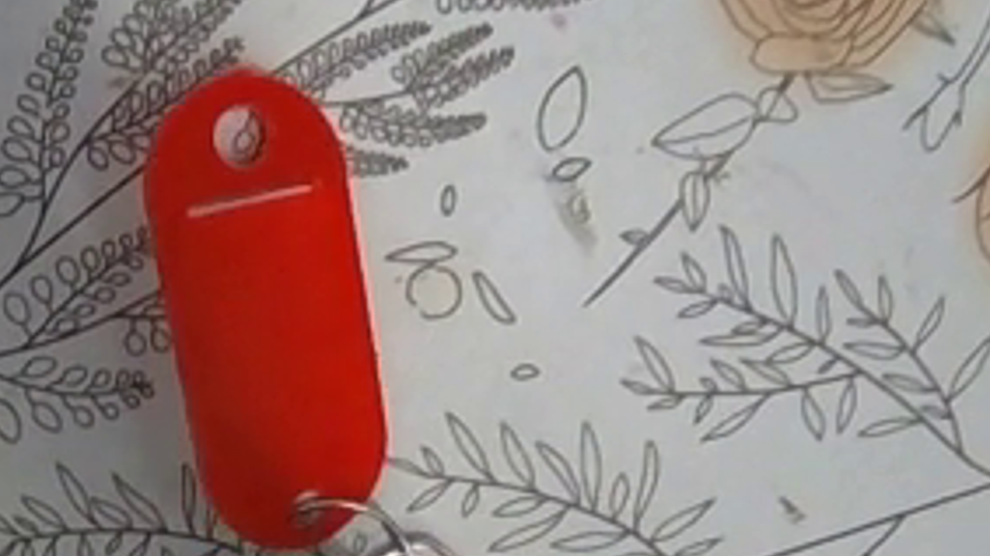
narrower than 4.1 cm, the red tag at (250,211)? yep
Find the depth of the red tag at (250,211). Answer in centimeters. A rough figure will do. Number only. 14
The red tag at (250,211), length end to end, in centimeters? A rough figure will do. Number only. 5
